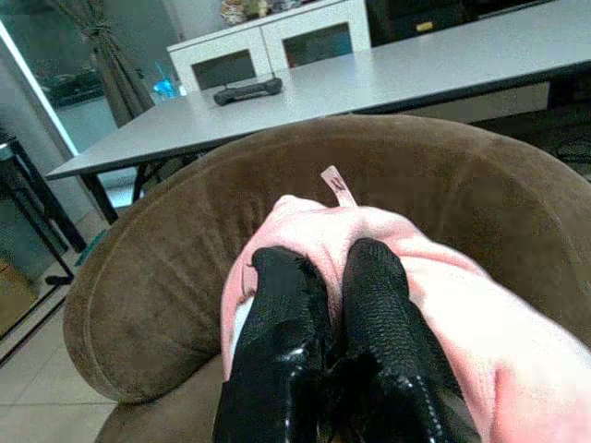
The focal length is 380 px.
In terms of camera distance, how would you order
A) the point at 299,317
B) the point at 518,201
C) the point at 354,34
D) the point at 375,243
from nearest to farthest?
the point at 299,317
the point at 375,243
the point at 518,201
the point at 354,34

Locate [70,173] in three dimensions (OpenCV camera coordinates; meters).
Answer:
(-0.530, -0.104, 0.889)

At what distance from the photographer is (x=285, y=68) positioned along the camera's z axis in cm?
126.8

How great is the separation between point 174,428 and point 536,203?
591 mm

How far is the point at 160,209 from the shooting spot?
0.660 m

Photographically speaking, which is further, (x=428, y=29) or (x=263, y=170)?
(x=428, y=29)

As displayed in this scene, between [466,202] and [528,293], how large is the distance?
5.08 inches

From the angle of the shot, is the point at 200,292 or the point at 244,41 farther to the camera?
the point at 244,41

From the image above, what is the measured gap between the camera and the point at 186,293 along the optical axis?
660 millimetres

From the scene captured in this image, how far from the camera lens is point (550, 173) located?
1.409ft

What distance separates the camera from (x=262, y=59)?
1265mm

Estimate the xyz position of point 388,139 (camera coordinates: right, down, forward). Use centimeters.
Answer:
(13.7, -11.7, 56.5)

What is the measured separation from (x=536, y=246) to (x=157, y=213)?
21.99 inches

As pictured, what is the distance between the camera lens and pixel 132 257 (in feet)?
2.074

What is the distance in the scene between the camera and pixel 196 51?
50.16 inches

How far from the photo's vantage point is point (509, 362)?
0.264ft

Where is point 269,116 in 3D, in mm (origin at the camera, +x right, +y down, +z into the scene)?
(-58, -216, 808)

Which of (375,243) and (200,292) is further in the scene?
(200,292)

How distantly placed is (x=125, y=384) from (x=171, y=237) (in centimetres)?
25.1

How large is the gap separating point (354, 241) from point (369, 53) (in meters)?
1.167

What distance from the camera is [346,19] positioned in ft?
3.847

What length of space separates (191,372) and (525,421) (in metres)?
0.697

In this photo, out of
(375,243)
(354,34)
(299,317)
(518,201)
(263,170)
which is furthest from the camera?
(354,34)
